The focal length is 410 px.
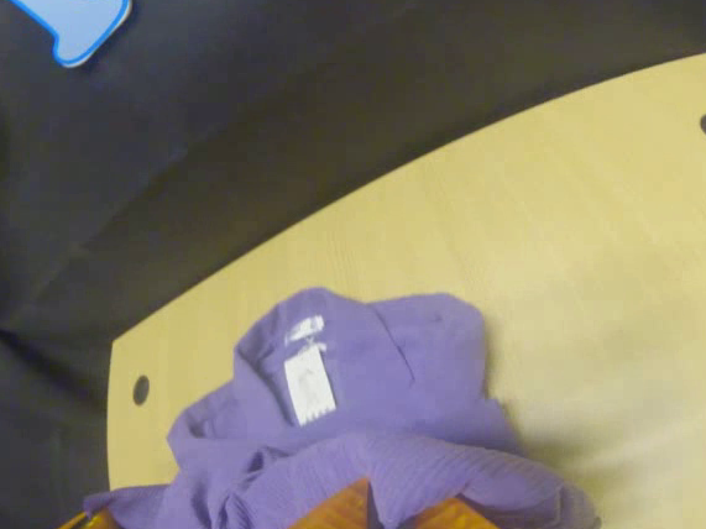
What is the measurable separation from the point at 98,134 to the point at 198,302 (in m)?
0.328

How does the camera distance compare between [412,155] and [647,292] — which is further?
[412,155]

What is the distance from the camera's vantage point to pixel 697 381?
198 millimetres

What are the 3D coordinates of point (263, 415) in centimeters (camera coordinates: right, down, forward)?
(-9.5, 17.4, 37.5)

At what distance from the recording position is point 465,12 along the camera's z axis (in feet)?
1.029

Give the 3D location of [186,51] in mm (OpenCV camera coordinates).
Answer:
(-165, -237, 309)

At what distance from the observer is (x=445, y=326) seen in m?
0.292

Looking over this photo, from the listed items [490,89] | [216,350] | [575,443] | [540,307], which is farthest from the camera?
[216,350]

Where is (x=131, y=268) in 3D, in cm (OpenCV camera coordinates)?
(-35.8, 0.0, 57.3)

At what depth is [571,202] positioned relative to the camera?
1.110 ft

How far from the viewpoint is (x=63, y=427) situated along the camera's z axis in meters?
0.880

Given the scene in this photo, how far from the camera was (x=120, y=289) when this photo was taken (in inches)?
24.25

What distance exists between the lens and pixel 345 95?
0.391m

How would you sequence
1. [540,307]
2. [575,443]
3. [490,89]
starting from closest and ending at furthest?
[575,443] → [540,307] → [490,89]

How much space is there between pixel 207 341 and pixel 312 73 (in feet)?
1.346

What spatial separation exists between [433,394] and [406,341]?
0.222 feet

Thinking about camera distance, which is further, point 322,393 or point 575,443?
point 322,393

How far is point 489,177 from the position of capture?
0.408 m

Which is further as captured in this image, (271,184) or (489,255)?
(271,184)

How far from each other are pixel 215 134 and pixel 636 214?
0.436 m

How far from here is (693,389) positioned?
198mm

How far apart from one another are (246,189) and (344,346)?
0.851 ft

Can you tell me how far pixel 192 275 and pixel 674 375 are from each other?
0.645 m
